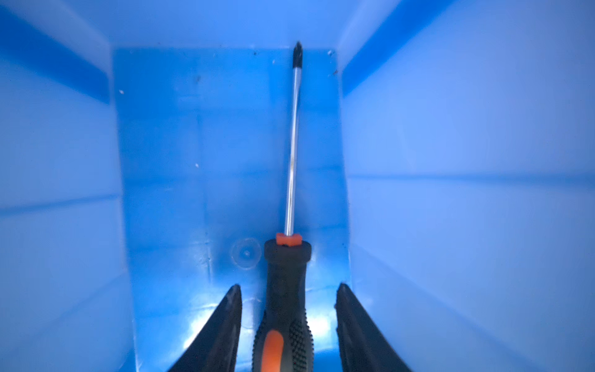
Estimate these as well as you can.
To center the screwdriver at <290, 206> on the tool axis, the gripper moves 1mm right and 20mm up.
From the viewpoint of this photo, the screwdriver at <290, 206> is 121mm away.
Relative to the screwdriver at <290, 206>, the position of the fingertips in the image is lower.
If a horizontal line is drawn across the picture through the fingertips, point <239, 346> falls below it.
